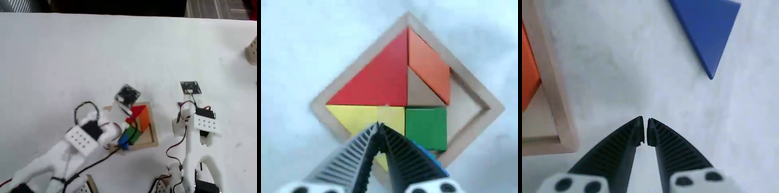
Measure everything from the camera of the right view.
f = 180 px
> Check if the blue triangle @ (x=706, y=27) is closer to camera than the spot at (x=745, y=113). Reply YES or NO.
YES.
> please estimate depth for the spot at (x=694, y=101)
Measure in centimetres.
13.3 centimetres.
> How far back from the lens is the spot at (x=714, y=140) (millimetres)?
145 millimetres.
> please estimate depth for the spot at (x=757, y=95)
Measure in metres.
0.131 metres.
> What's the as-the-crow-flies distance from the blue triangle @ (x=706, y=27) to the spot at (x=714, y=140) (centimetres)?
8.6 centimetres.
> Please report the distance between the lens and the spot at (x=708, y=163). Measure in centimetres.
8.6 centimetres.
